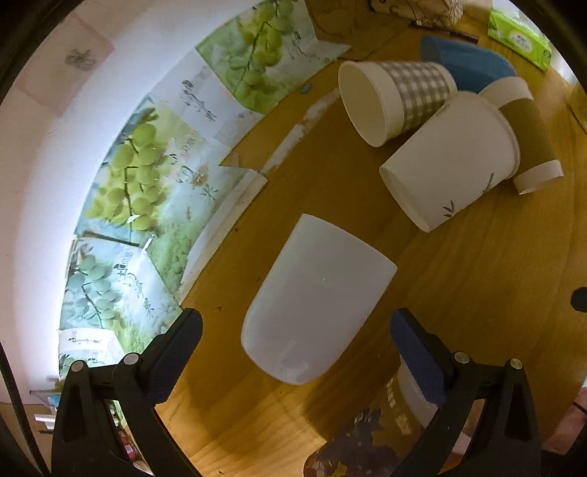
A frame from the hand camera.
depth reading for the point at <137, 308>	0.224 meters.
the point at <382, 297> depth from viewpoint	0.145 meters.
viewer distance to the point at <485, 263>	0.122 meters.
